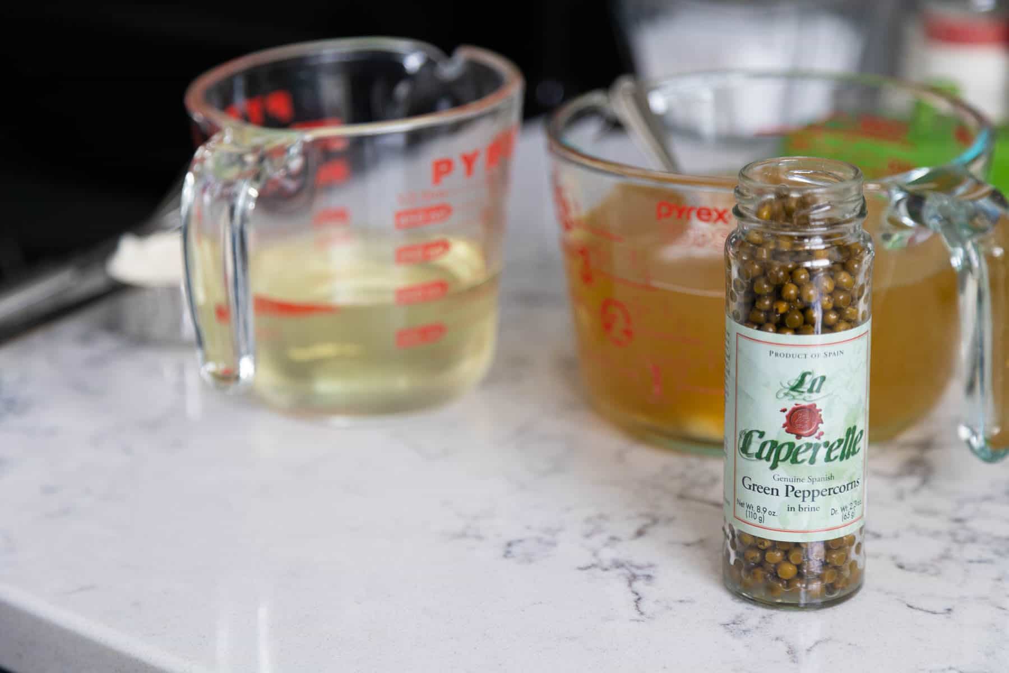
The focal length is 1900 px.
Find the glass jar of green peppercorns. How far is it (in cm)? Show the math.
Position in the image: (796, 383)
Edge pixels: (793, 604), (799, 156)
Size in the image = sqrt((799 - 793)^2 + (604 - 156)^2) = 448 px
Real size ≈ 12.9 cm
Distance from the camera = focal length * real size / size in the image = 1900 * 12.9 / 448 = 54.7 cm
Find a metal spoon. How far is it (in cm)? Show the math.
Position in the image: (640, 121)
Edge pixels: (616, 78), (671, 171)
Size in the image = sqrt((671 - 616)^2 + (171 - 78)^2) = 108 px
Real size ≈ 4.0 cm
Distance from the camera = focal length * real size / size in the image = 1900 * 4.0 / 108 = 70.4 cm
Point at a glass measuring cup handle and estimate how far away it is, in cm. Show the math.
Position in the image: (223, 250)
Edge pixels: (219, 387), (229, 129)
Size in the image = sqrt((229 - 219)^2 + (387 - 129)^2) = 258 px
Real size ≈ 8.5 cm
Distance from the camera = focal length * real size / size in the image = 1900 * 8.5 / 258 = 62.6 cm
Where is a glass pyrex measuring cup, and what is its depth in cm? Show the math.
Position in the image: (348, 222)
Edge pixels: (309, 413), (388, 40)
Size in the image = sqrt((388 - 309)^2 + (413 - 40)^2) = 381 px
Real size ≈ 13.6 cm
Distance from the camera = focal length * real size / size in the image = 1900 * 13.6 / 381 = 67.8 cm
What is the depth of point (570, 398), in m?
0.709
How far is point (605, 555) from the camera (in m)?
0.605
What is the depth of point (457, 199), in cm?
67.2
